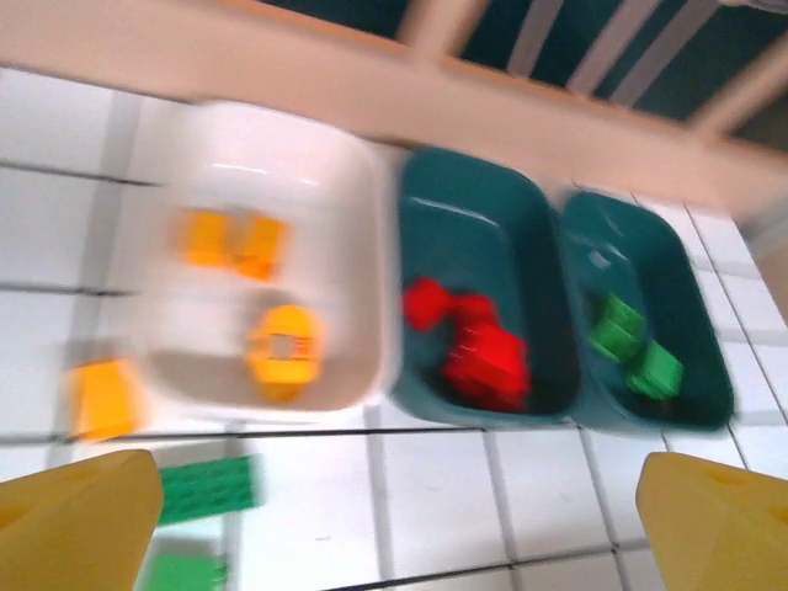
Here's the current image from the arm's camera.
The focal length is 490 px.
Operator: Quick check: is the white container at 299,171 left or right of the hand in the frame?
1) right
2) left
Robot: 2
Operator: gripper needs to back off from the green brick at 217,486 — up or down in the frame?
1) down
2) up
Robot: 2
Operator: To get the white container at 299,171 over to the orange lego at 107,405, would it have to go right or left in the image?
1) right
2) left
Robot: 2
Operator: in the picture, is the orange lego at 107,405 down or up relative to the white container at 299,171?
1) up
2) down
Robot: 2
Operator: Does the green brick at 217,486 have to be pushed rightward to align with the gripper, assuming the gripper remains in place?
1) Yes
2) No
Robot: 1
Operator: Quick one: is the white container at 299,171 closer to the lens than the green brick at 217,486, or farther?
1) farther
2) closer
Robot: 1
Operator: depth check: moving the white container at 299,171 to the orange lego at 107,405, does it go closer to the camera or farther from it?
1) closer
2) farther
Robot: 1
